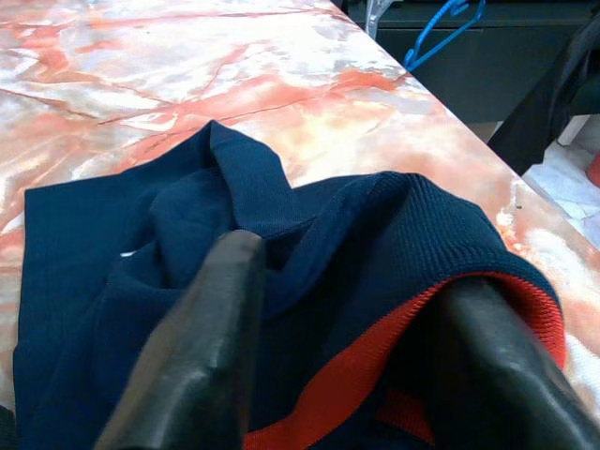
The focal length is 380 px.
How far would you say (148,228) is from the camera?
6.84 inches

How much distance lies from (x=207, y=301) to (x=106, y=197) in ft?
0.551

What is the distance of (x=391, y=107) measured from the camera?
0.299m

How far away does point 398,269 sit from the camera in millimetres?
73

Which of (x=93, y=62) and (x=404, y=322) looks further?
(x=93, y=62)

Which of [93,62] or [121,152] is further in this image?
[93,62]

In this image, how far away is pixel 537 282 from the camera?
66 millimetres

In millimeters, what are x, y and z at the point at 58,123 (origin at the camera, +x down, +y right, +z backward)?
(-71, -173, -267)

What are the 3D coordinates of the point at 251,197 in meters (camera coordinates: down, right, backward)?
(-0.011, -0.021, -0.156)

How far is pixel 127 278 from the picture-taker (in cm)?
12.5

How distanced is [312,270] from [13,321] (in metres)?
0.132

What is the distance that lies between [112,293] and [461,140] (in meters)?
0.239

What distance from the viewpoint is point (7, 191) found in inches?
8.34

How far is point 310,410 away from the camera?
8.4 cm

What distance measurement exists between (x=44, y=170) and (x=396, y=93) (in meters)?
0.262

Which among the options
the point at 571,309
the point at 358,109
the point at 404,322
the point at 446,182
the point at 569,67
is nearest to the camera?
the point at 404,322

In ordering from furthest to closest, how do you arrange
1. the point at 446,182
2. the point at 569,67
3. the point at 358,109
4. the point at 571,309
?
the point at 569,67, the point at 358,109, the point at 446,182, the point at 571,309

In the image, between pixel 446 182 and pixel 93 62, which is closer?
pixel 446 182

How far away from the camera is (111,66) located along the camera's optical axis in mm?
335

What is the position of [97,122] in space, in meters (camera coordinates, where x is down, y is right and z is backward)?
(-0.073, -0.147, -0.269)

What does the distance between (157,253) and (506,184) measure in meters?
0.204

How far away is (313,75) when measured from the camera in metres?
0.335

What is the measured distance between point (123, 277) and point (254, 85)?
0.233 meters
